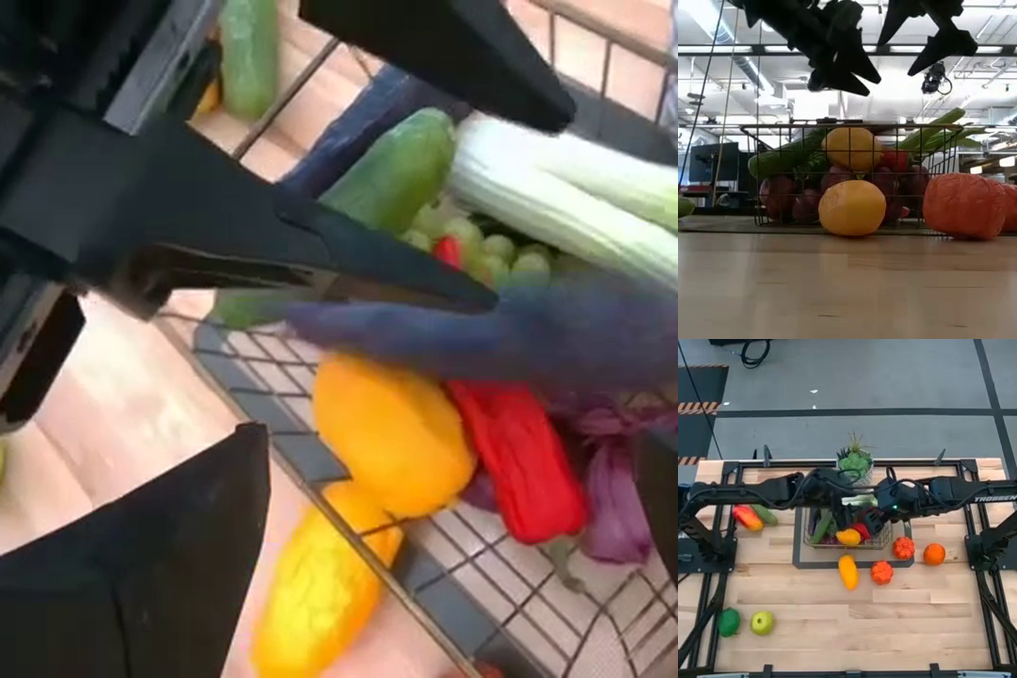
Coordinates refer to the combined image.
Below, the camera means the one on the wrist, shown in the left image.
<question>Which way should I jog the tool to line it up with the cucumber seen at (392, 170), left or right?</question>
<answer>left</answer>
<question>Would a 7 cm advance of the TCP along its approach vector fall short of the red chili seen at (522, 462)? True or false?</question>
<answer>true</answer>
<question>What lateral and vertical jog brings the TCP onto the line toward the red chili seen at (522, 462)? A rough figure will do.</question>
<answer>4 cm to the right; 7 cm down</answer>
